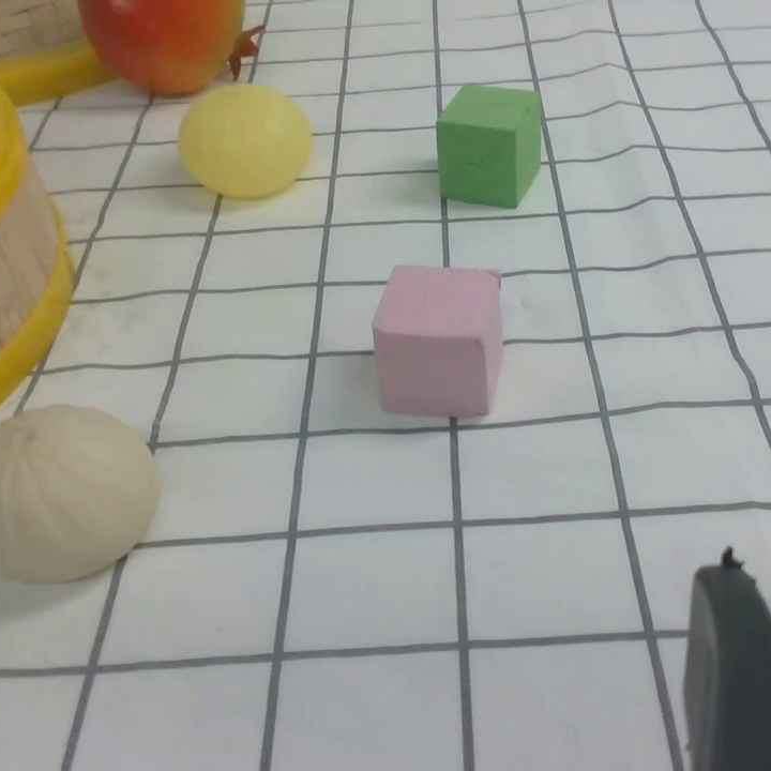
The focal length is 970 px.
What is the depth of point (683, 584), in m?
0.257
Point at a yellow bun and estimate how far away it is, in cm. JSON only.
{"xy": [245, 138], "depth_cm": 39.2}
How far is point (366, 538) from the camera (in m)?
0.277
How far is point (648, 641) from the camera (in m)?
0.246
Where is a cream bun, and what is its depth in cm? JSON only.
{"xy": [57, 492], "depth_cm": 25.3}
